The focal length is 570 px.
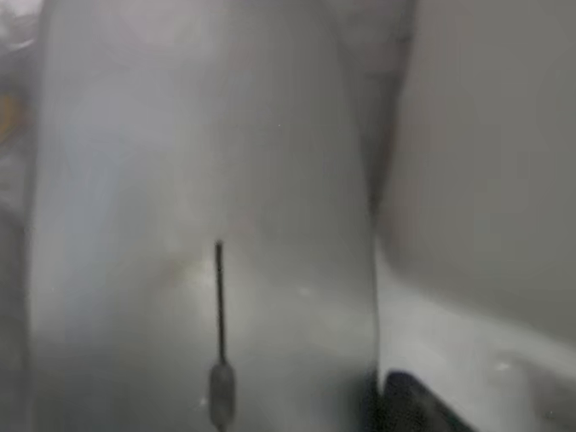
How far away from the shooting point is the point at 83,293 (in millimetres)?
82

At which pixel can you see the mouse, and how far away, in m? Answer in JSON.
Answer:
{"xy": [200, 272], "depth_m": 0.088}

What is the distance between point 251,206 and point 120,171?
0.021m

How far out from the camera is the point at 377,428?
0.105 metres

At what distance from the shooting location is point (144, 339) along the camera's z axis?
0.277 ft

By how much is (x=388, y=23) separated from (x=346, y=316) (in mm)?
61

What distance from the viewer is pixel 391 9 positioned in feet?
0.419

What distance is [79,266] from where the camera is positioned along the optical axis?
8.2 centimetres

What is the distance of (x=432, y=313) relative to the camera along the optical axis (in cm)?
12.7

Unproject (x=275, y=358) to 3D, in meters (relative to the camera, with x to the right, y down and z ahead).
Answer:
(-0.003, 0.019, 0.094)

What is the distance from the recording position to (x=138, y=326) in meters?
0.084

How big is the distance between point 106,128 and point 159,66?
0.012 meters

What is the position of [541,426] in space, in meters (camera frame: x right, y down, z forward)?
(0.046, 0.036, 0.136)

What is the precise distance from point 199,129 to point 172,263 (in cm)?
2.0

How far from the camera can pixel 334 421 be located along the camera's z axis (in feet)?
0.324
